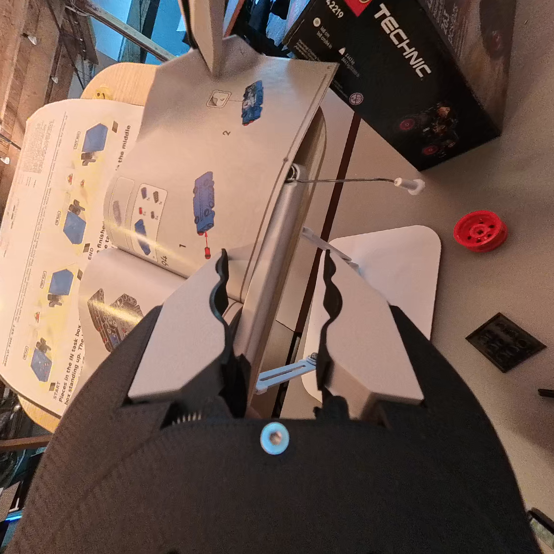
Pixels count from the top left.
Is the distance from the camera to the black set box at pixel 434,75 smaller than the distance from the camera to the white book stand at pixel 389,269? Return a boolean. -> true
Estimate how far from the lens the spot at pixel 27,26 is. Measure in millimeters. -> 3836 millimeters
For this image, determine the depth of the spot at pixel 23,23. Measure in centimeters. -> 365.0 centimeters
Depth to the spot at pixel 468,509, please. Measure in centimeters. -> 4.0 centimeters
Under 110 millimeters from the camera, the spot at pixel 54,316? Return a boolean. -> false
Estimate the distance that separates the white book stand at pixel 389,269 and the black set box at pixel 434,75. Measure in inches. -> 6.6 inches
